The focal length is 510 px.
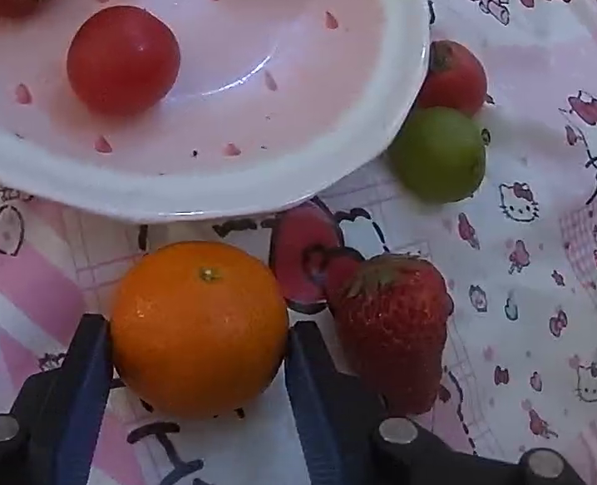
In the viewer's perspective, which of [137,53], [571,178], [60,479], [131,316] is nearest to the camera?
[60,479]

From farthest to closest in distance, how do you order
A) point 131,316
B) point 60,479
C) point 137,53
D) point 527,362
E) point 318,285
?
1. point 527,362
2. point 318,285
3. point 137,53
4. point 131,316
5. point 60,479

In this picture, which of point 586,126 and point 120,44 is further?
point 586,126

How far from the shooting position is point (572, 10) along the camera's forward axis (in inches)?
9.51

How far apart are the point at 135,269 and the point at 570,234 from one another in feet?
0.59

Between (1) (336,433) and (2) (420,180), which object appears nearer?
(1) (336,433)

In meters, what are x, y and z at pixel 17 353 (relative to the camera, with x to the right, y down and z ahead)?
(-0.072, 0.031, 0.117)

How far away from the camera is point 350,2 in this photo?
0.600ft

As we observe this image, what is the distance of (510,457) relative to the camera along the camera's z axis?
6.47 inches

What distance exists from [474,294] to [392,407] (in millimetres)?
61

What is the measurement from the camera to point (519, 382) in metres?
0.18

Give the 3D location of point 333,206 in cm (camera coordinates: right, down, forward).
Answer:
(1.1, -1.1, 16.1)

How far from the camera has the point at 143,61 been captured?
0.419ft

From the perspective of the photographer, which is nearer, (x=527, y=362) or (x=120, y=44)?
(x=120, y=44)

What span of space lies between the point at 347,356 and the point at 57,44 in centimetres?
12.9

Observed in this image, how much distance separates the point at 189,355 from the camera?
10.2 cm

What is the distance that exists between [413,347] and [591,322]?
0.379ft

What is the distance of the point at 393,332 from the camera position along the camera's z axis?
0.13m

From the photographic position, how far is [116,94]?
127 millimetres

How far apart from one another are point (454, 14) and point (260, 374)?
7.07 inches

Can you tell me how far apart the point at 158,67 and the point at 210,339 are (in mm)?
76

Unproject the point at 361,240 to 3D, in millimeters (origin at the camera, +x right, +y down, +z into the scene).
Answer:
(20, 0, 164)

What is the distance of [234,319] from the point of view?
107 mm
